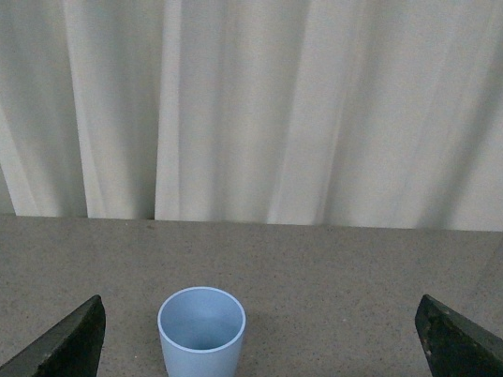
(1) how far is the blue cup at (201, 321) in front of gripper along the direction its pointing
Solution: roughly 207 mm
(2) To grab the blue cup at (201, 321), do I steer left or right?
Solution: left
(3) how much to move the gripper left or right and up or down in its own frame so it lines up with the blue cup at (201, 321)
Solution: left 29 mm; down 201 mm
